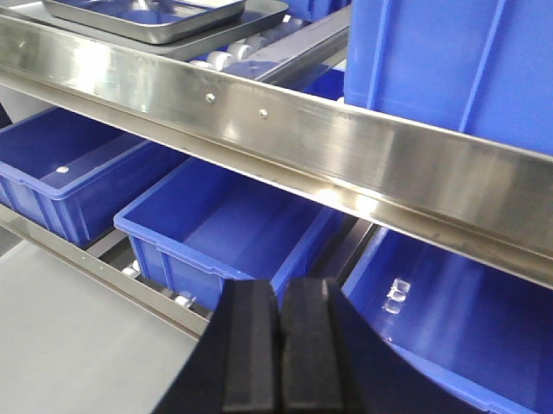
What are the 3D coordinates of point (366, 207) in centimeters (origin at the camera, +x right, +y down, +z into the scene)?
(8.2, 1.3, 38.7)

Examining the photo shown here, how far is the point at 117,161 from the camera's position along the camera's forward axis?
91.7 centimetres

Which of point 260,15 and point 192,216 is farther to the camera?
point 192,216

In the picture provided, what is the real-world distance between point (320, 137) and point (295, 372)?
0.30m

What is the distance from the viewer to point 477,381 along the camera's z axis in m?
0.78

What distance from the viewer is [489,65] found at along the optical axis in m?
0.28

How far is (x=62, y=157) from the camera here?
3.557 feet

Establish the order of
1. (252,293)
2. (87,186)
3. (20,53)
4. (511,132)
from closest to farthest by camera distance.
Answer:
(252,293) → (511,132) → (20,53) → (87,186)

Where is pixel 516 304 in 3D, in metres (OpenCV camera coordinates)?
(0.465, 0.217, 0.836)

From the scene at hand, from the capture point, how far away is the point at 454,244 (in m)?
0.38

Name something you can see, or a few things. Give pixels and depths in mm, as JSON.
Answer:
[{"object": "rail", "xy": [346, 147], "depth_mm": 355}]

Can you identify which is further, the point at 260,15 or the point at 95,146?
the point at 95,146

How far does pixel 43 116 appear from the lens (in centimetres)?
112.6

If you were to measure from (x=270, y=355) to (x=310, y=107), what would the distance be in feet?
0.94

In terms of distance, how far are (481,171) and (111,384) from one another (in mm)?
981

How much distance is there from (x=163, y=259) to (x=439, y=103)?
2.176ft

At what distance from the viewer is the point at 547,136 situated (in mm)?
289

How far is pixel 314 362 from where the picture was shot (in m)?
0.09
